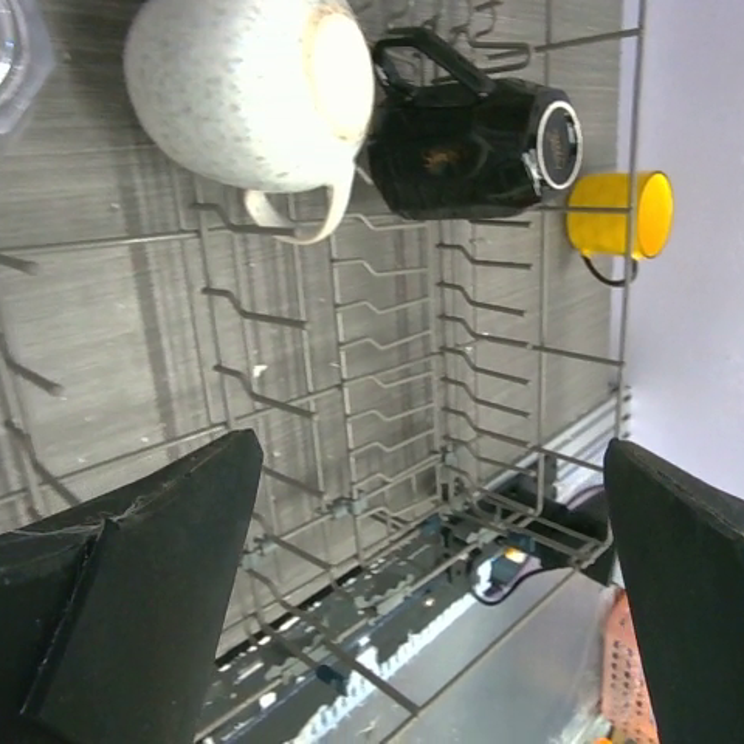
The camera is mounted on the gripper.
how much further forward from the fingertips to the dish rack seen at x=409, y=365
(Unit: centimeters) Reply in plain English.
=> 24.0 centimeters forward.
Tell the distance of the fingers tips to the black mug seen at x=475, y=146. (Unit: centimeters) Reply in plain English.
=> About 23.3 centimeters straight-line.
How far does the hand have to reach forward to get level with the white mug seen at x=250, y=92? (Unit: centimeters) Reply in plain English.
=> 14.8 centimeters or so.
how much do we shift the wrist sideways to center the fingers on the white mug seen at x=250, y=92
(Unit: centimeters) Reply in plain English.
=> It comes to 7.1 centimeters left.
What's the left-right separation from the fingertips to the dish rack? (Unit: centimeters) Reply in plain English.
=> For the dish rack: 2.3 centimeters left.
